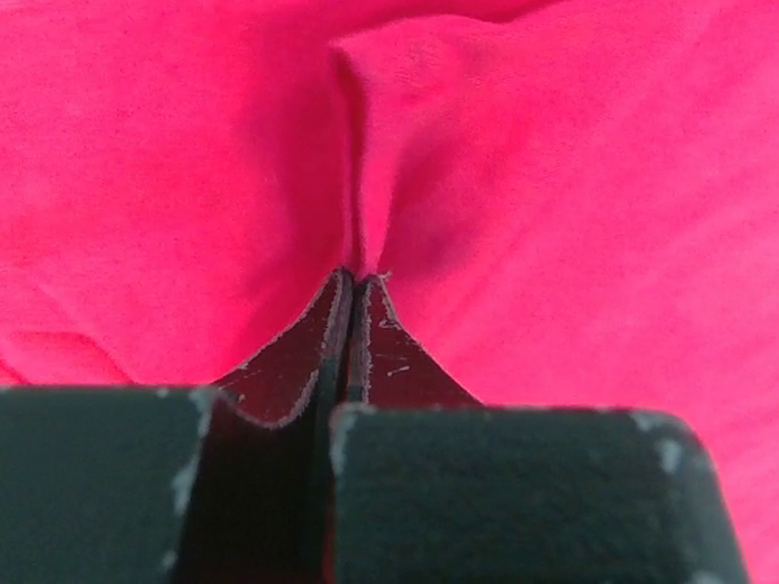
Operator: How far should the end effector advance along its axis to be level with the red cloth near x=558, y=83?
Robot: Looks like 42mm.
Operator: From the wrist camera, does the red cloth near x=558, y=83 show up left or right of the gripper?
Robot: Right, no doubt.
